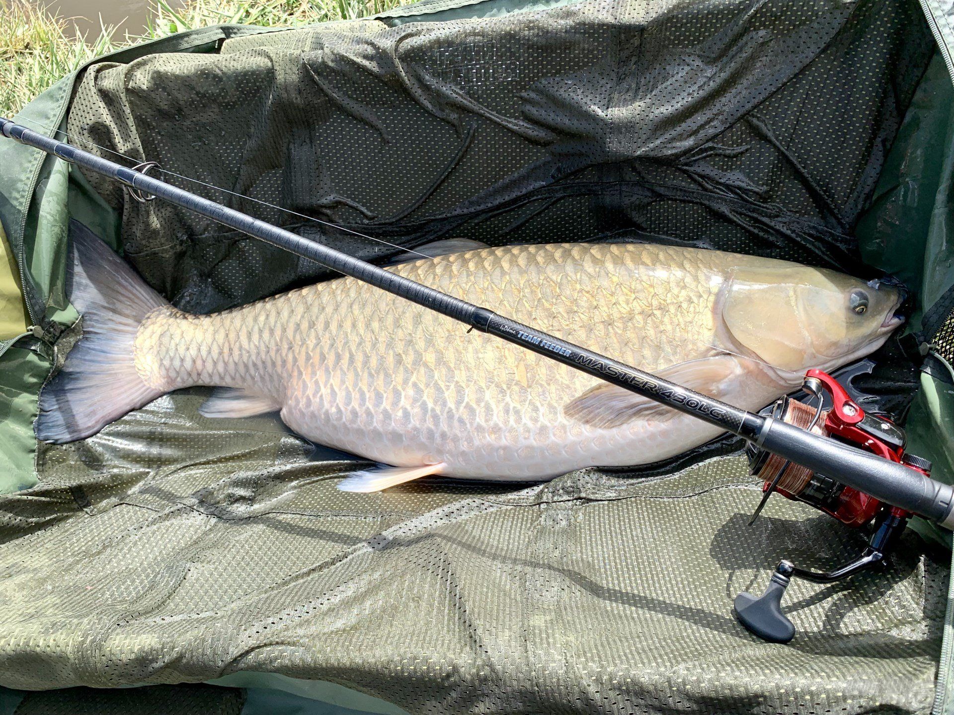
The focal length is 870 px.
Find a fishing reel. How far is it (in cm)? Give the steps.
Location: (824, 492)
Edge pixels: (778, 641), (853, 400)
Size in the image = sqrt((853 - 778)^2 + (641 - 400)^2) = 252 px
Real size: about 18.0 cm
Depth = focal length * real size / size in the image = 870 * 18.0 / 252 = 62.1 cm
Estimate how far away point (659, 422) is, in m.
0.764
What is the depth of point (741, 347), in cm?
76.6
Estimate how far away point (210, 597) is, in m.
0.689
